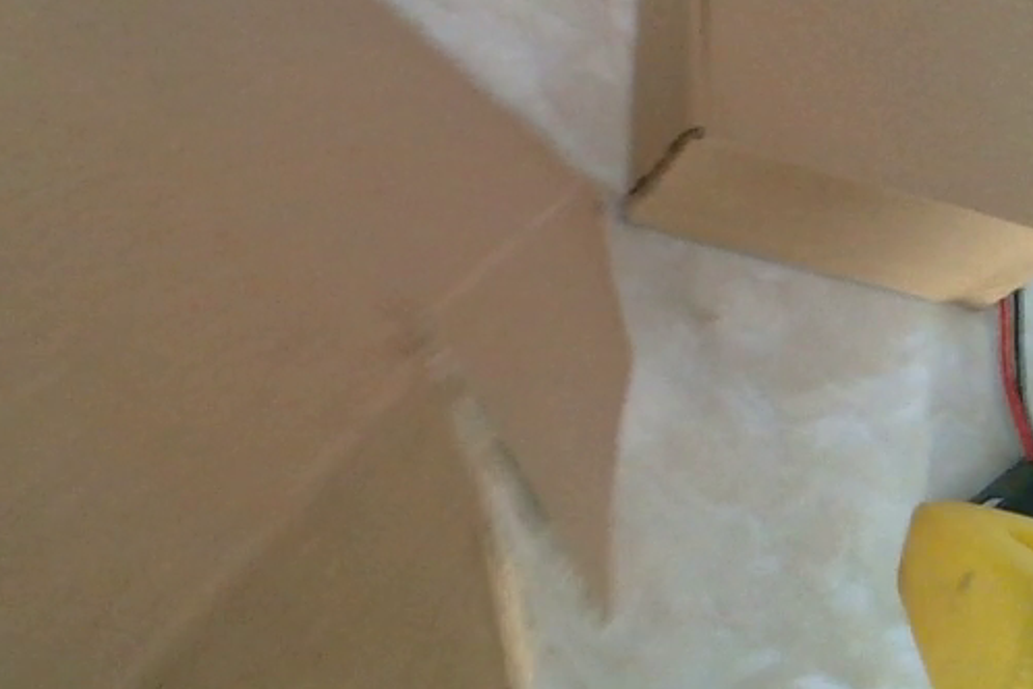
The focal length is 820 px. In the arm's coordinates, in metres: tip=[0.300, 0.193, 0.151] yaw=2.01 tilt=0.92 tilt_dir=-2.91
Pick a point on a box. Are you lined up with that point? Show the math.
Box: pixel (851, 102)
Where the gripper would land if lowered vertically: (375, 586)
Error right in the picture ≈ 0.138 m
Error up in the picture ≈ 0.143 m
Picture right, in the arm's axes = (cos(yaw), sin(yaw)) = (cos(2.01), sin(2.01)) = (-0.425, 0.905)
Picture up, in the arm's axes = (-sin(yaw), cos(yaw)) = (-0.905, -0.425)
Move = error right × picture right + error up × picture up = 0.138 × (-0.425, 0.905) + 0.143 × (-0.905, -0.425) = (-0.188, 0.064) m
New position = tip + move = (0.300, 0.193) + (-0.188, 0.064) = (0.112, 0.257) m
Length of the move = √((-0.188)² + 0.064²) = 0.199 m
Lined up (within 0.02 m)? 0.199 ≥ 0.02, so no
